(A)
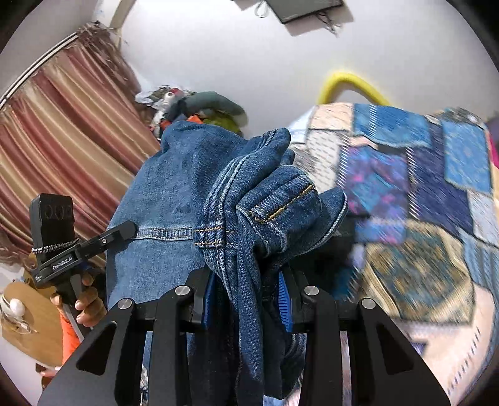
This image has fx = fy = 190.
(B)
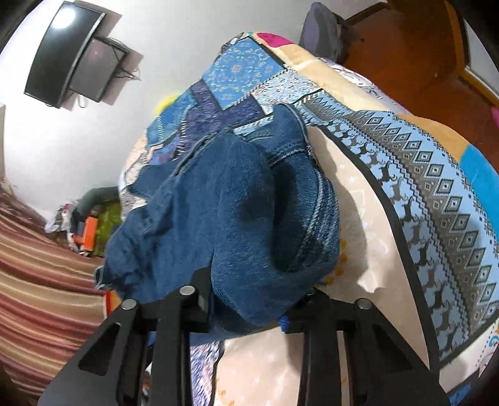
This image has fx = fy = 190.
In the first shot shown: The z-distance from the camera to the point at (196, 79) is 134cm.
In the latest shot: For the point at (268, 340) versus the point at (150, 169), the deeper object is the point at (150, 169).
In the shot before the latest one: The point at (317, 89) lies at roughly 103cm from the camera.
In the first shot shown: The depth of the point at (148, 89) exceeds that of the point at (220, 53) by 46cm.
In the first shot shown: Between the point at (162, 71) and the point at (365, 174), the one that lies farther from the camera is the point at (162, 71).
